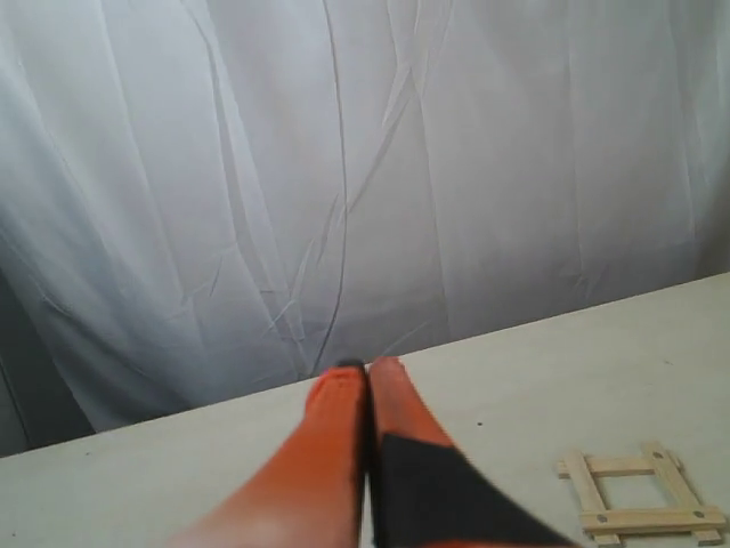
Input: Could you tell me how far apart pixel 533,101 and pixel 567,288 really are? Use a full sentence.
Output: The segment joining pixel 533,101 and pixel 567,288 has a length of 0.343 metres.
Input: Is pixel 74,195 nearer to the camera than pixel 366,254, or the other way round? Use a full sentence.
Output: Between pixel 366,254 and pixel 74,195, the lens is nearest to pixel 74,195.
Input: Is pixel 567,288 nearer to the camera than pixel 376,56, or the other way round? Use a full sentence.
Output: Comparing pixel 376,56 and pixel 567,288, the smaller distance from the camera belongs to pixel 376,56.
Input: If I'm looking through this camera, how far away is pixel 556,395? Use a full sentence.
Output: From the look of it, pixel 556,395 is 0.664 metres from the camera.
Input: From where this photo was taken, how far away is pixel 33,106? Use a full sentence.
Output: The z-distance from the camera to pixel 33,106 is 0.717 metres.
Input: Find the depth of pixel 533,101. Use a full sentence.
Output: Relative to the camera, pixel 533,101 sits at a depth of 0.867 metres.
